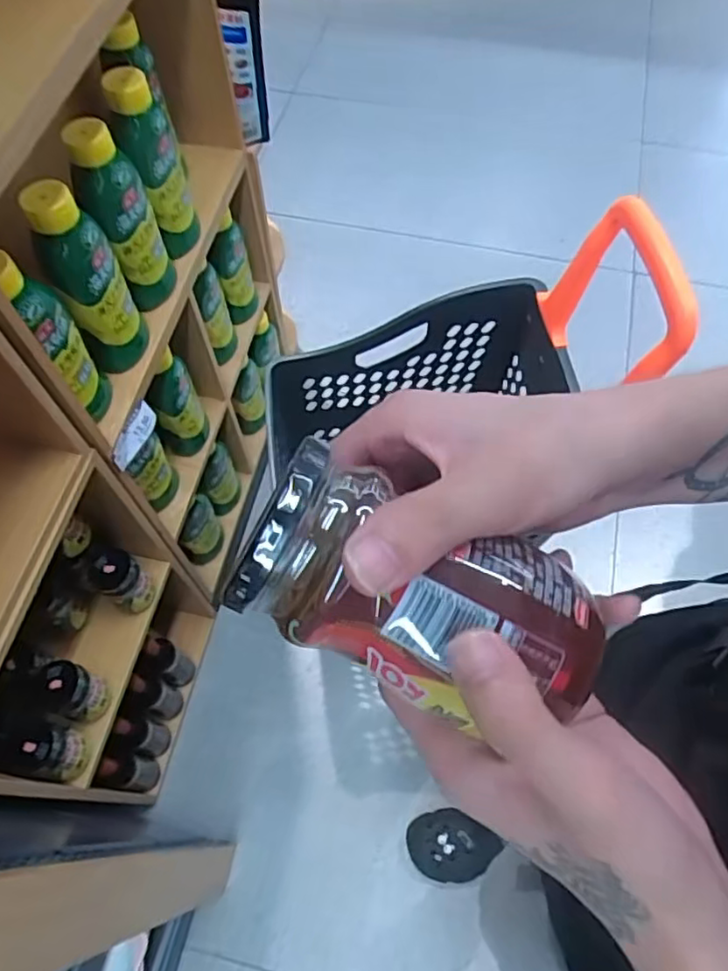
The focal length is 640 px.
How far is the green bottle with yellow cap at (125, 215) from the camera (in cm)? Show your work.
Opposite edges: (69, 121), (169, 295)
Actual size ~ 26.8 cm
Size in pixels = sqrt((169 - 69)**2 + (295 - 121)**2) = 201 px
Depth = focal length * actual size / size in pixels = 640 * 26.8 / 201 = 85.3 cm
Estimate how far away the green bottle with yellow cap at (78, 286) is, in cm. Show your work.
Opposite edges: (40, 179), (126, 371)
Actual size ~ 26.4 cm
Size in pixels = sqrt((126 - 40)**2 + (371 - 179)**2) = 210 px
Depth = focal length * actual size / size in pixels = 640 * 26.4 / 210 = 80.5 cm
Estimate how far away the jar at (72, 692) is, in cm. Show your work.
Opposite edges: (35, 674), (107, 708)
Actual size ~ 11.6 cm
Size in pixels = sqrt((107 - 35)**2 + (708 - 674)**2) = 80 px
Depth = focal length * actual size / size in pixels = 640 * 11.6 / 80 = 92.8 cm
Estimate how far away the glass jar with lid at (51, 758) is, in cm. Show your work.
Opposite edges: (16, 754), (87, 754)
Actual size ~ 9.9 cm
Size in pixels = 87 - 16 = 71 px
Depth = focal length * actual size / size in pixels = 640 * 9.9 / 71 = 89.2 cm
